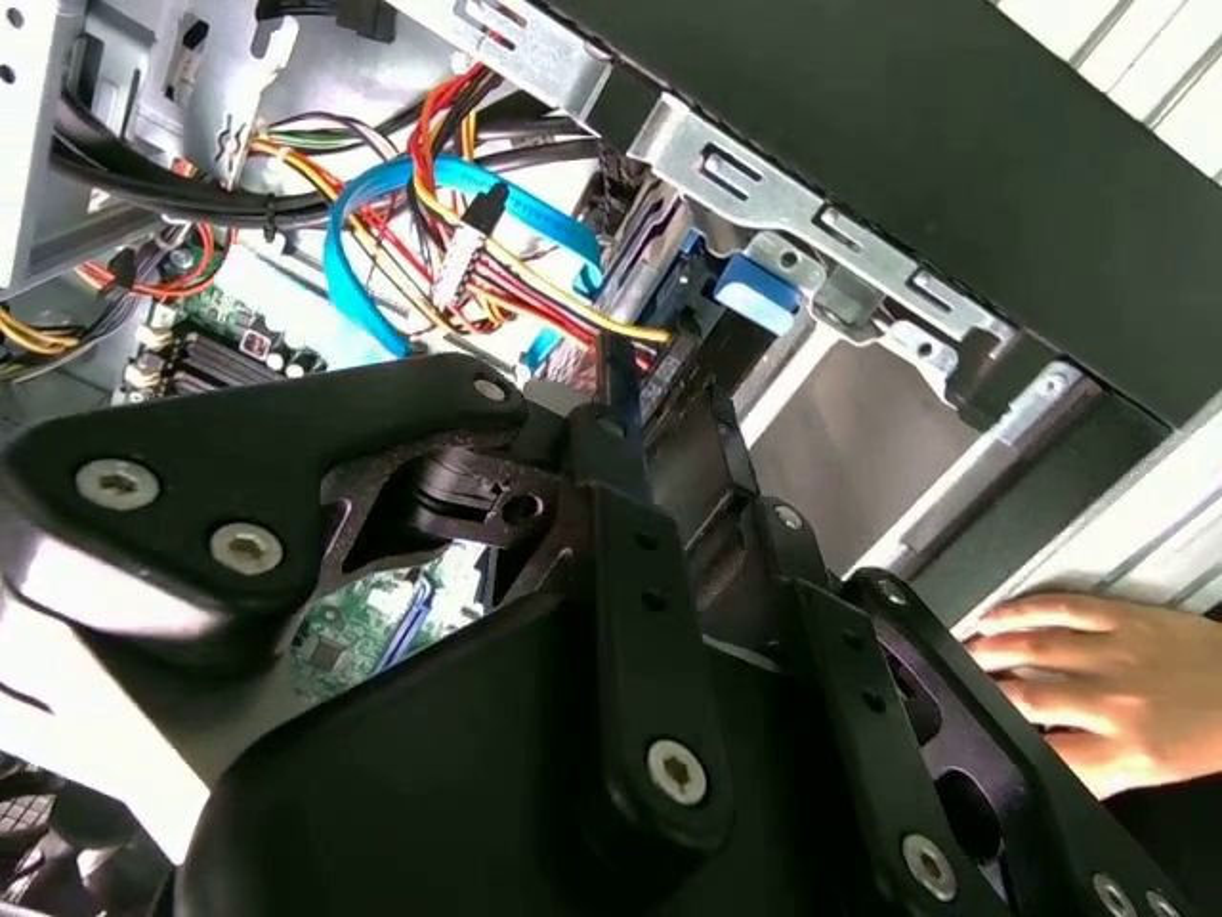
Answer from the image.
Question: Camera distance of the item seen at (751,289), in cm? Round it.
Answer: The depth of the item seen at (751,289) is 15 cm.

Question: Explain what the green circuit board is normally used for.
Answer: It holds electronic components and connects them electrically so that they can work together.

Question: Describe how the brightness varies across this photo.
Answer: The lighting is high in contrast, with some pale areas washed out to white while the black parts look very dark.

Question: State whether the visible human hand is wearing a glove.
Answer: No, it's bare.

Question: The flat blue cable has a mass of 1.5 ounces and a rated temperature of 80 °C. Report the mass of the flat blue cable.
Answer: The flat blue cable has a mass of 1.5 ounces.

